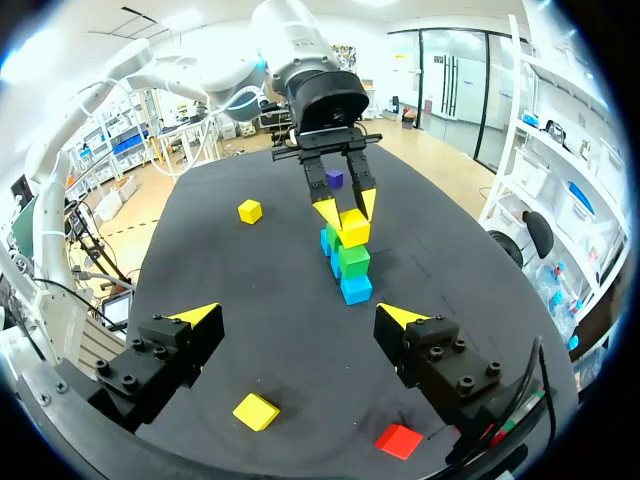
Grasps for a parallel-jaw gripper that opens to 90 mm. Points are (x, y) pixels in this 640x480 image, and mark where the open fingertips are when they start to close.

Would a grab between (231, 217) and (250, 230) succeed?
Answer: No

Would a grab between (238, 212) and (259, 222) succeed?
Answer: Yes

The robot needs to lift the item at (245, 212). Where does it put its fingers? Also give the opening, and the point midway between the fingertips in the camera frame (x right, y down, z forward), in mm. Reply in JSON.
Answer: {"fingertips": [[237, 212], [259, 223]], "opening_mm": 67, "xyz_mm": [-109, -29, 383]}

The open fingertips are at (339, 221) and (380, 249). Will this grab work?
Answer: Yes

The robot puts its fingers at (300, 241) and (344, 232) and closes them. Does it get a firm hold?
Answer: No

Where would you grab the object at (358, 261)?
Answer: [[325, 253], [377, 240]]

